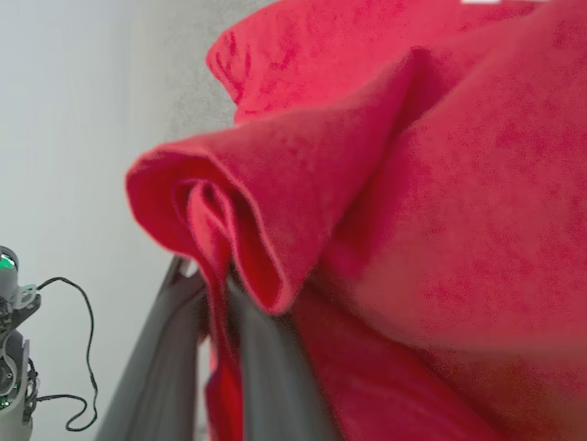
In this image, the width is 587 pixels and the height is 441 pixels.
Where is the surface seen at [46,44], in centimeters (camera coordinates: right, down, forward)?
(-48.7, -35.4, 69.2)

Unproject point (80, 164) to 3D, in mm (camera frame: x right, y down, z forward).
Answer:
(-417, -110, 713)

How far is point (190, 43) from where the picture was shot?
346 millimetres

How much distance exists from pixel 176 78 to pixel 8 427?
0.347 metres

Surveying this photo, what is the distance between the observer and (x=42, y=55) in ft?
2.258

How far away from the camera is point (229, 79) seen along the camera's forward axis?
21.3 centimetres

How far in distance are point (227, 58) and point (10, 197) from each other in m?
0.690

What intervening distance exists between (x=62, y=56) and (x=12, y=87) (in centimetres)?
11.6

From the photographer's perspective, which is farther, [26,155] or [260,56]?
[26,155]

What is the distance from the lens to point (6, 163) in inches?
26.41

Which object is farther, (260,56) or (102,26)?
(102,26)

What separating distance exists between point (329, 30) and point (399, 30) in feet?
0.112

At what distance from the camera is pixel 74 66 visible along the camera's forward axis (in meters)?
0.706

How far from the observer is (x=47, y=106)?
2.260 ft

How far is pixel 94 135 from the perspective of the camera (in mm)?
717

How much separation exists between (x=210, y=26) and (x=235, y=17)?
4.5 centimetres

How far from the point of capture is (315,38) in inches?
6.82

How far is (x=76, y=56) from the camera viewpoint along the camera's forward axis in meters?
0.711

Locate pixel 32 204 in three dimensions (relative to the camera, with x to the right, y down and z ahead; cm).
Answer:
(-50.8, -3.1, 69.1)

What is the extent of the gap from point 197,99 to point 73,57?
56.1cm
